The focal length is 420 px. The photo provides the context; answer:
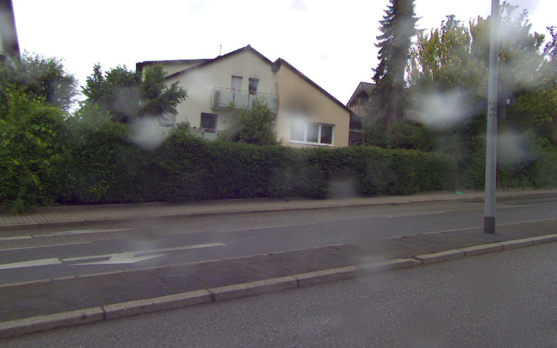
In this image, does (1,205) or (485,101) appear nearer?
(485,101)

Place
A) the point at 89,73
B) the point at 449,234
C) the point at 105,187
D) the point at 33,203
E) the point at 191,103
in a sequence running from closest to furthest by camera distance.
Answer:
the point at 449,234
the point at 33,203
the point at 105,187
the point at 89,73
the point at 191,103

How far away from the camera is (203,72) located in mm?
28422

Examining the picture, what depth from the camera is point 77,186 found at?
497 inches

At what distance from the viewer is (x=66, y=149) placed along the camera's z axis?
12.3 m

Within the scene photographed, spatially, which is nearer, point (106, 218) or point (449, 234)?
point (449, 234)

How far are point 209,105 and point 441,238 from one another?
22576 mm

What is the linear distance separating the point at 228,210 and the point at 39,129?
6469 millimetres

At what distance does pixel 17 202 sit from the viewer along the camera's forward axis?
11.6m

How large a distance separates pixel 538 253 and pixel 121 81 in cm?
2146

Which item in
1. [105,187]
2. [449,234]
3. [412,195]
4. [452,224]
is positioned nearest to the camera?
[449,234]

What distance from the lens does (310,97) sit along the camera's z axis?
29.5m

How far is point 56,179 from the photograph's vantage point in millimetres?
12228

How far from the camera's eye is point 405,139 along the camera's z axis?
96.6ft

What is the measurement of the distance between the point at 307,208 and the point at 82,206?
7571 mm

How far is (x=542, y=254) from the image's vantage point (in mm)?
7726

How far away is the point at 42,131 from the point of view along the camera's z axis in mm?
12214

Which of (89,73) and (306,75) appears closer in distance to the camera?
(89,73)

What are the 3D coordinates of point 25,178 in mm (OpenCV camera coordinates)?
(-7424, 128, 11613)

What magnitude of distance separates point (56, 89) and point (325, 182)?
11798 millimetres

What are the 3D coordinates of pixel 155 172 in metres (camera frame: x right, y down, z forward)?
(-4.27, -0.05, 14.22)

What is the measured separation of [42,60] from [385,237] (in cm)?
1396

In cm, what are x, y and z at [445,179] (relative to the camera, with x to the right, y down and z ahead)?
(924, 25, 2481)
